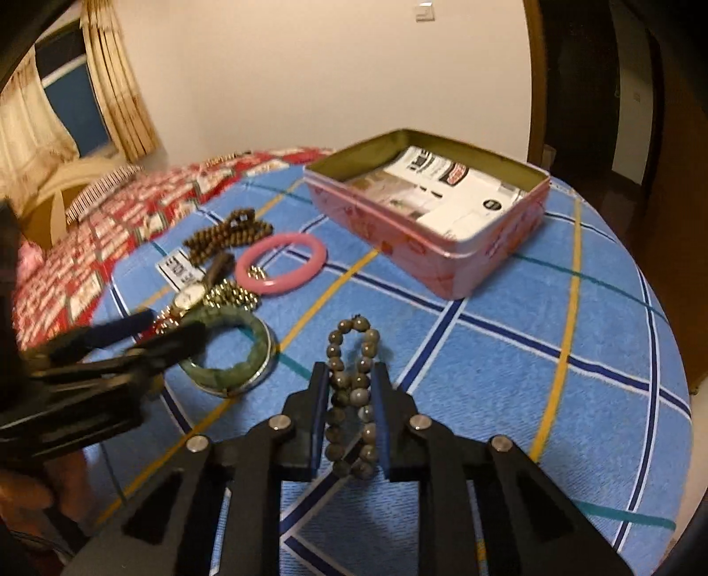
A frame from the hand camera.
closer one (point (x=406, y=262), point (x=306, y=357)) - Point (x=306, y=357)
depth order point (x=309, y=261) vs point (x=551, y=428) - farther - Point (x=309, y=261)
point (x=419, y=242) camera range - 0.155 meters
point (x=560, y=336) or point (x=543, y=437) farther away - Point (x=560, y=336)
